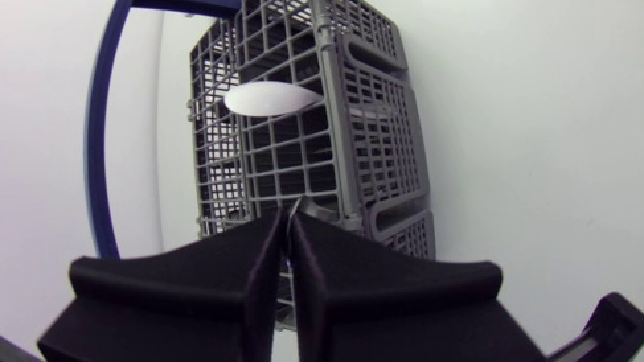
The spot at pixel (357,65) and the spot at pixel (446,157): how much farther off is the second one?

5.5 centimetres

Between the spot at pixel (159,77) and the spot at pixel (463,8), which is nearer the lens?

the spot at pixel (463,8)

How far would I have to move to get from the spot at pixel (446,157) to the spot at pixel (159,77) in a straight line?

63.6 centimetres

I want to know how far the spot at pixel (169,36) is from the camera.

54.9 centimetres

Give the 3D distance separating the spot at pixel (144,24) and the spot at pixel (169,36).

11.0 centimetres

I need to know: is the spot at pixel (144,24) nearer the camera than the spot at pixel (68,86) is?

nope

